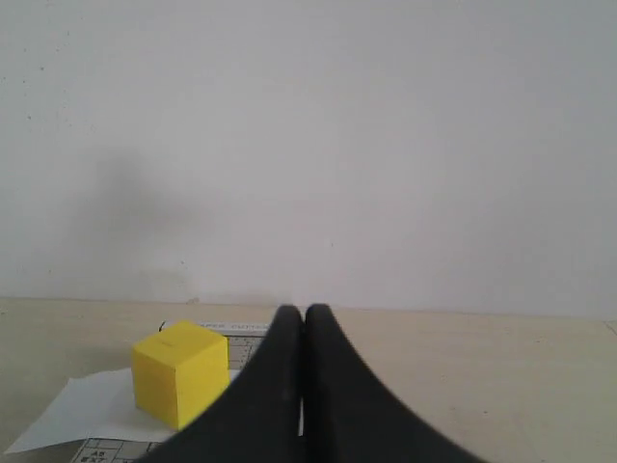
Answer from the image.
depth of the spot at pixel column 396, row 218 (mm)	666
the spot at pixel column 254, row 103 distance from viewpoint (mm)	641
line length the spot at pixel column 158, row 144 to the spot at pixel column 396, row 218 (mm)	350
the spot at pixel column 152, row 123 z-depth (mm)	665
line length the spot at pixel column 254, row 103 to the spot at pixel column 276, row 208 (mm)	149
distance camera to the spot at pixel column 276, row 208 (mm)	680
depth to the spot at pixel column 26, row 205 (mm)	718
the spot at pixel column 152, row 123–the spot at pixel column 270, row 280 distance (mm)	280
